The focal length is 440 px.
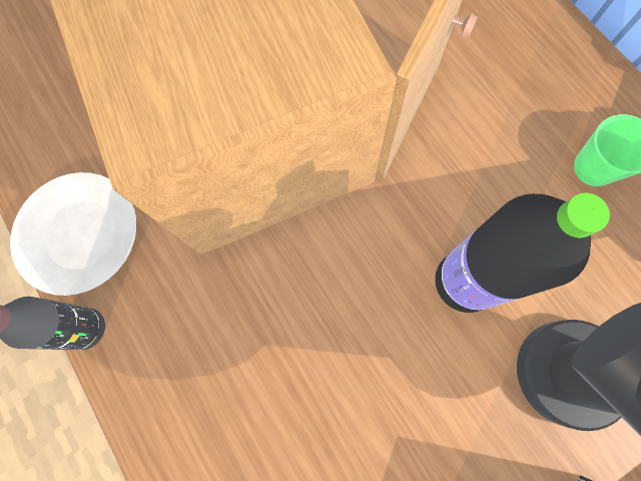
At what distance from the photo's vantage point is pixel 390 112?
0.482 m

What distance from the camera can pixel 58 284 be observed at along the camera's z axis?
0.626 m

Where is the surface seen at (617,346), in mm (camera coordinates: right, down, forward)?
(272, 97, 405)

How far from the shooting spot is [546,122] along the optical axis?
68.0cm

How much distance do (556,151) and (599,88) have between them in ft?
0.436

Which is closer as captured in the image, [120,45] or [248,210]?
[120,45]

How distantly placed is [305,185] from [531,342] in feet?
1.160

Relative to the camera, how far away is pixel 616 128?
0.616 metres

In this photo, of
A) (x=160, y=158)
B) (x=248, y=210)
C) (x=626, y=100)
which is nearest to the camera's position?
(x=160, y=158)

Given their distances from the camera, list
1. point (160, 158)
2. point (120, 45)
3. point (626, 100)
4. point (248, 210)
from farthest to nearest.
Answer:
1. point (626, 100)
2. point (248, 210)
3. point (120, 45)
4. point (160, 158)

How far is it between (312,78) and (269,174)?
0.394 feet

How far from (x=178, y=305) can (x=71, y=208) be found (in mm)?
226

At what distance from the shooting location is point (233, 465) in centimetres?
57.4

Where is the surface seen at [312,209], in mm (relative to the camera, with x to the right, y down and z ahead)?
(-11, -45, 657)

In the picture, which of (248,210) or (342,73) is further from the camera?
(248,210)

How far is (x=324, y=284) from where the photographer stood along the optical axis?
62.9 cm

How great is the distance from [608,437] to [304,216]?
1.621ft

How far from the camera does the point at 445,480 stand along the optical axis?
0.561 meters

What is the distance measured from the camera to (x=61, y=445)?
1.239 metres

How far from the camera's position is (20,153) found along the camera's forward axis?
697 millimetres

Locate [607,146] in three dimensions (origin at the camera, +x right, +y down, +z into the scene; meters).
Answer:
(0.421, -0.137, 0.649)

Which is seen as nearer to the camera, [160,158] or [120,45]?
[160,158]

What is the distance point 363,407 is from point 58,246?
0.496 m
